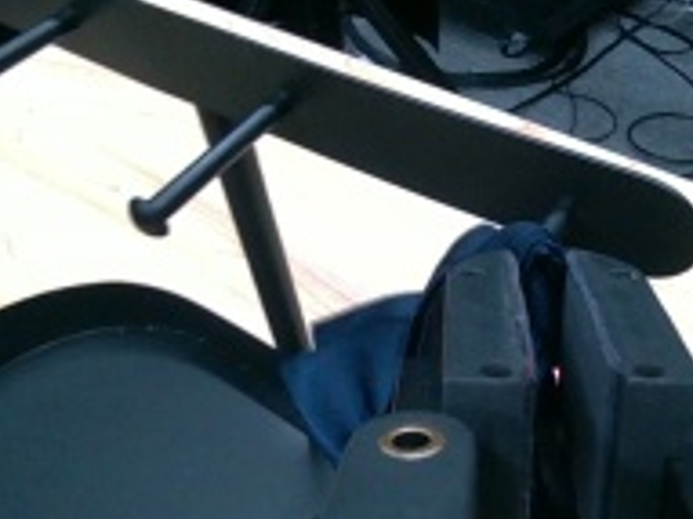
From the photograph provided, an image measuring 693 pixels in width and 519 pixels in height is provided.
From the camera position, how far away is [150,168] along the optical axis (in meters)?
0.477

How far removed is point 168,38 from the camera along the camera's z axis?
18.5 centimetres

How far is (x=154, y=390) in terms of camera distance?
0.356 meters

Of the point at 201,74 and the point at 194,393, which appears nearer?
the point at 201,74

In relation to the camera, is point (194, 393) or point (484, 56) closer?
point (194, 393)

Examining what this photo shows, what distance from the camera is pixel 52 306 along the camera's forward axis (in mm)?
371

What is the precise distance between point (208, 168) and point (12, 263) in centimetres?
30.9

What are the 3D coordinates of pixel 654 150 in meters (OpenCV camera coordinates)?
(0.581, -0.207, 1.424)

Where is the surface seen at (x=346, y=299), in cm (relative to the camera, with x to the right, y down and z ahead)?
(0.1, 1.9, 38.2)

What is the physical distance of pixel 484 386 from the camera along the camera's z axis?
75 mm

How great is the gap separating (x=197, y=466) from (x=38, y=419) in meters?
0.078

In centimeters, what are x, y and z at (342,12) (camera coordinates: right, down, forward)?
(-0.1, -49.1, 161.0)

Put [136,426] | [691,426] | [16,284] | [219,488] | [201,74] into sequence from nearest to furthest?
[691,426] < [201,74] < [219,488] < [136,426] < [16,284]

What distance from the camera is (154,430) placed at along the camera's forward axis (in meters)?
0.340

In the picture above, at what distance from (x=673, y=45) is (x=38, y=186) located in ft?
5.016

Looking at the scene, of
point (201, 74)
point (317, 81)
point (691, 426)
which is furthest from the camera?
point (201, 74)

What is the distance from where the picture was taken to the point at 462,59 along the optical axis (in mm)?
1653

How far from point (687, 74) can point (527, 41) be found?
1.125ft

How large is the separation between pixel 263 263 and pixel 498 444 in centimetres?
17.1

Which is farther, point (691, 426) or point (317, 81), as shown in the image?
point (317, 81)

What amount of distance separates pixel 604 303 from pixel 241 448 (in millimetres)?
259

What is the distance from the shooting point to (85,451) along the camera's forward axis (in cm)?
33.8

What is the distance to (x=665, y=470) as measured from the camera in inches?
2.81
